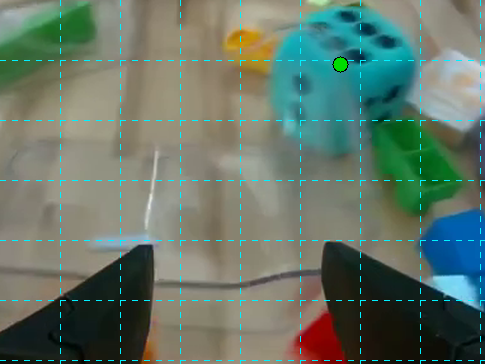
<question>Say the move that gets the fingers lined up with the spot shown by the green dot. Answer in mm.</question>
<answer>81 mm to the right / 40 mm up.</answer>
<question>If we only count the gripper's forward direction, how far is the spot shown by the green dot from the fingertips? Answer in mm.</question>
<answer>188 mm.</answer>
